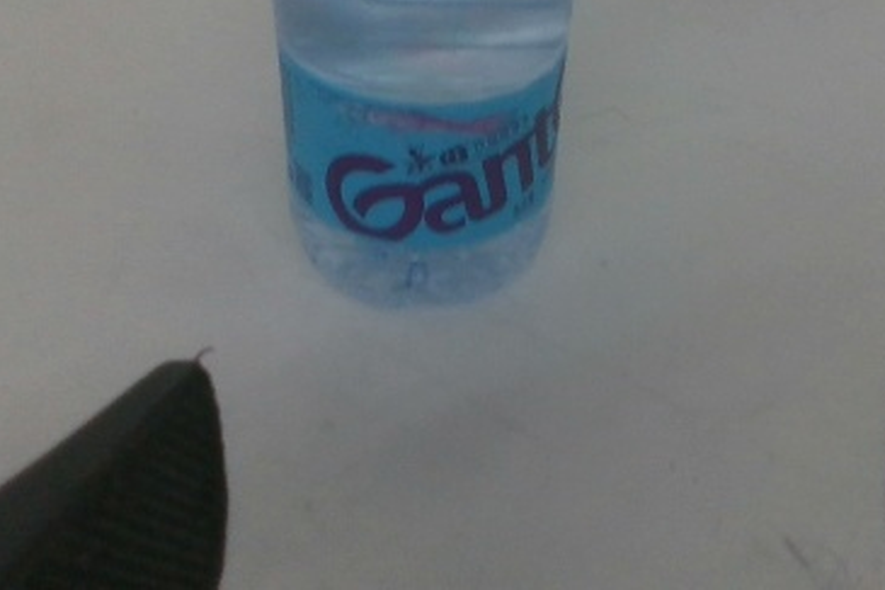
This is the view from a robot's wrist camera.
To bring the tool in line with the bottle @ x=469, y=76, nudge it left.
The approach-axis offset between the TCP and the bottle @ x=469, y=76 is 110 mm.
